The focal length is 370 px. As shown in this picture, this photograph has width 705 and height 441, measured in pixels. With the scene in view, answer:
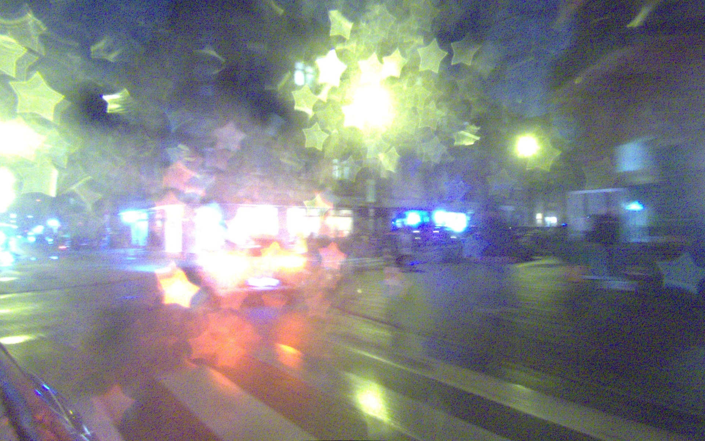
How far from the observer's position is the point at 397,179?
3575 cm

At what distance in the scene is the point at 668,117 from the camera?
6812 millimetres

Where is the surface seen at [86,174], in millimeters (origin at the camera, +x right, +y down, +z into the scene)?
(-36351, -6137, 51066)

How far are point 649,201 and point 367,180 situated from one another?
24919 mm

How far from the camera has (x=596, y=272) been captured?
8.48m

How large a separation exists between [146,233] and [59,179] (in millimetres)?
62443

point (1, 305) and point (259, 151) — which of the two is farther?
point (259, 151)

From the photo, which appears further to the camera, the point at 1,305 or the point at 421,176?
the point at 421,176

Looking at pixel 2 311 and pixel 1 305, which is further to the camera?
pixel 1 305

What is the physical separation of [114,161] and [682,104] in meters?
44.8

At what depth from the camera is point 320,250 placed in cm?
2246

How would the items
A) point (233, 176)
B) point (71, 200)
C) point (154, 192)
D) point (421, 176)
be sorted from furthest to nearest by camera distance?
point (71, 200), point (421, 176), point (154, 192), point (233, 176)

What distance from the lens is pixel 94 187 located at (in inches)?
1831

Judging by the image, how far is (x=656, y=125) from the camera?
24.1 ft

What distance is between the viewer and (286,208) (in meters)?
25.1

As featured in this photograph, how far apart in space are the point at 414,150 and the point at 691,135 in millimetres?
32083

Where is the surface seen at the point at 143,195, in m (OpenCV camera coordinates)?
(-17.78, -2.03, 31.93)

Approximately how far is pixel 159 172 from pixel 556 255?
2737cm

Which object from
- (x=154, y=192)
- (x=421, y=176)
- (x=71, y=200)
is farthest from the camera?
(x=71, y=200)

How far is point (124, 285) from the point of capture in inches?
410

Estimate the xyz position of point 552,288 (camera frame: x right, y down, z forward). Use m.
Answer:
(4.51, 1.48, 8.05)

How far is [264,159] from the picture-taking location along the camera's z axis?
2574 centimetres

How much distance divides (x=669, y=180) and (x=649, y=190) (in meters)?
1.60
